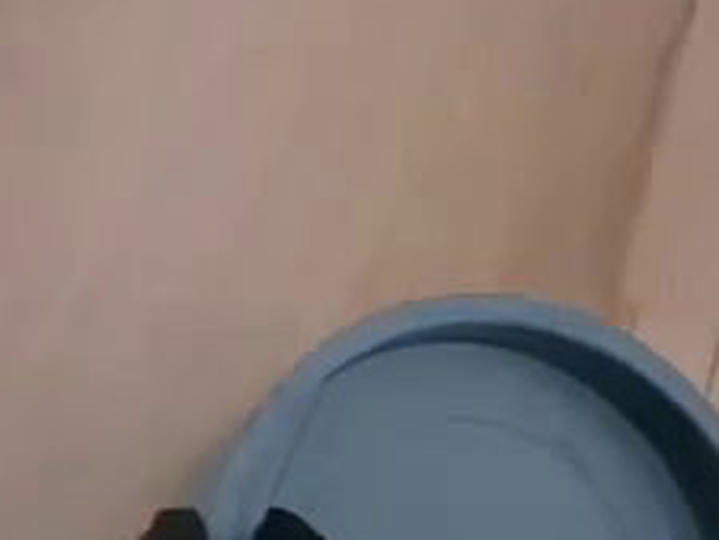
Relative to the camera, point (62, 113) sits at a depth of 6.5 inches.
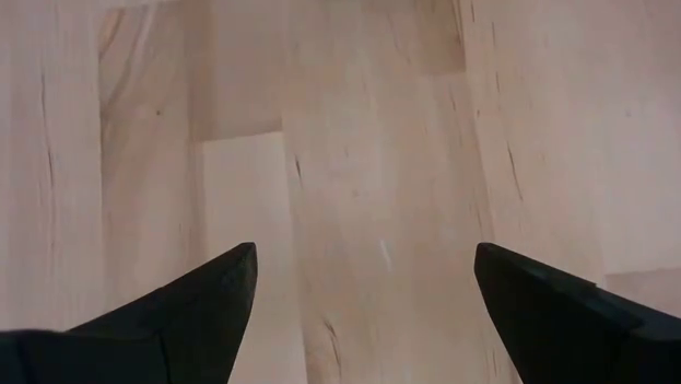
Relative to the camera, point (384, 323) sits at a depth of 6.1 inches.
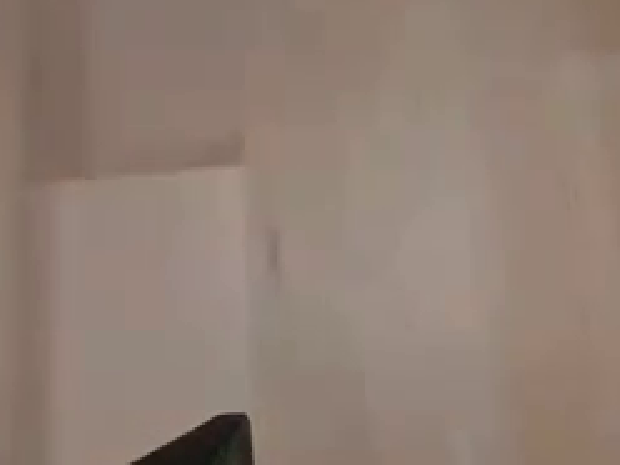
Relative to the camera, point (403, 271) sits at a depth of 6.5 inches.
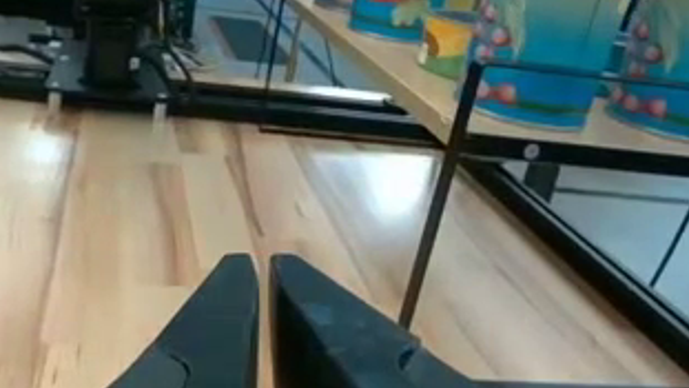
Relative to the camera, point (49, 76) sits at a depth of 27.7 inches.
